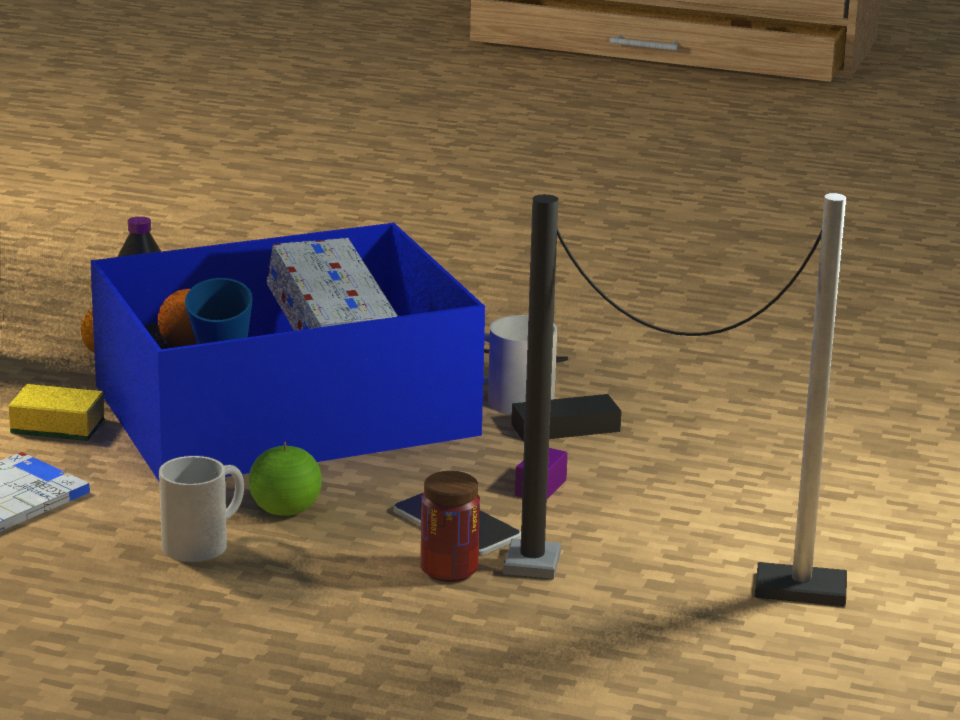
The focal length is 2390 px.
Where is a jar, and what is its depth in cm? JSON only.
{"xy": [450, 526], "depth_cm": 253.6}
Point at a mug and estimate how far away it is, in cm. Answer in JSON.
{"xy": [196, 507], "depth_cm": 257.1}
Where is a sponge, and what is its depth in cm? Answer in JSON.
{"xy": [56, 412], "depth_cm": 285.6}
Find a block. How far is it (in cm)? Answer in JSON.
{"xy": [575, 416], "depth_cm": 289.8}
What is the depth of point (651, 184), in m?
3.76
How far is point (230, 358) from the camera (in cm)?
273.0
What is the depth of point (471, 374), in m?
2.87
